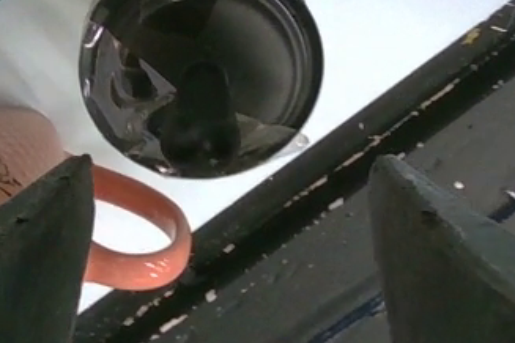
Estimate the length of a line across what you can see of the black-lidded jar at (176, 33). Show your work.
Physical span ≈ 5.9 cm
Edges: (90, 12), (321, 69)
Apparent span = √((321 − 90)² + (69 − 12)²) = 238 px
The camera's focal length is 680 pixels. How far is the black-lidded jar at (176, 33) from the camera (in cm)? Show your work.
Depth = focal length × physical span ÷ apparent span = 680 × 5.9 ÷ 238 = 16.9 cm
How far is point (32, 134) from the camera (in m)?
0.26
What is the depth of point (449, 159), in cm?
31.4
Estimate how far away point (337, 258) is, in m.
0.33
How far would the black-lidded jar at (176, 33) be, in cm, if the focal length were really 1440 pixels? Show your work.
Depth = focal length × physical span ÷ apparent span = 1440 × 5.9 ÷ 238 = 35.7 cm
